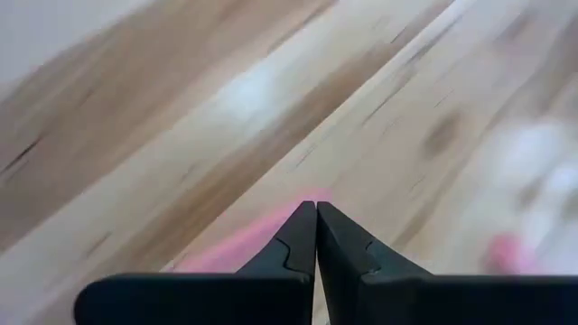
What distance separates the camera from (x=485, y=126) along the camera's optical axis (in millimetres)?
209

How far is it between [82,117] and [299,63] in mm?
95

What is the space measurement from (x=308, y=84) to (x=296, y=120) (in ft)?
0.064

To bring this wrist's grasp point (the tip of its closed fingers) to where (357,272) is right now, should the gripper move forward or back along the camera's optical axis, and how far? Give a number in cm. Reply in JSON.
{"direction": "back", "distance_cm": 4.9}

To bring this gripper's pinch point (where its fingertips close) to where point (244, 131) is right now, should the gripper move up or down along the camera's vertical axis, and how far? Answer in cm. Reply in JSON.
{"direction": "up", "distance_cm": 3.5}

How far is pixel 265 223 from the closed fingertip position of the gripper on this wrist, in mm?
40

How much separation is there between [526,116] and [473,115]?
0.067 meters

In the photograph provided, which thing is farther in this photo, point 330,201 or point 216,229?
point 330,201

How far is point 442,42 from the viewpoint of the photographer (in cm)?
18.7

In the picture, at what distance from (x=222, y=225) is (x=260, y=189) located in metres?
0.024

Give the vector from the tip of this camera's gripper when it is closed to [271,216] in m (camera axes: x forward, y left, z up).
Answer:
(0.033, 0.020, -0.006)

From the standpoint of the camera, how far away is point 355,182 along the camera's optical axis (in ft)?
0.534

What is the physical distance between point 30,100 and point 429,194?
20.5 cm

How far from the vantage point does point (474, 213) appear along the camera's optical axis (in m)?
0.209

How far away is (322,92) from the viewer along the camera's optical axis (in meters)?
0.151

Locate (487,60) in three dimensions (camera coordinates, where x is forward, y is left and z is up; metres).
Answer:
(0.206, -0.140, 0.075)

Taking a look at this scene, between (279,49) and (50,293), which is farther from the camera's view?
(279,49)

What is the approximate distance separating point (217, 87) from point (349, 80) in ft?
0.234

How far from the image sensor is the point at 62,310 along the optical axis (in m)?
0.109

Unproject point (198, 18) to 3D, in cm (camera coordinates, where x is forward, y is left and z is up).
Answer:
(12.3, 3.9, 6.2)

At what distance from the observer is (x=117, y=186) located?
0.114m

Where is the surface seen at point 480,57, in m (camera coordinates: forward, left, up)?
(0.203, -0.133, 0.076)

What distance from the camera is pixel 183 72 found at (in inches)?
4.81

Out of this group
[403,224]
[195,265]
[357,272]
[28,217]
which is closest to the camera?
[357,272]

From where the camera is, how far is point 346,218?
0.293 ft

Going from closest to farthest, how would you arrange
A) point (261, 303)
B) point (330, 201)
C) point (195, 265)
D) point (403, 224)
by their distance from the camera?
point (261, 303)
point (195, 265)
point (330, 201)
point (403, 224)

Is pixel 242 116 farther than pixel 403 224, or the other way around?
pixel 403 224
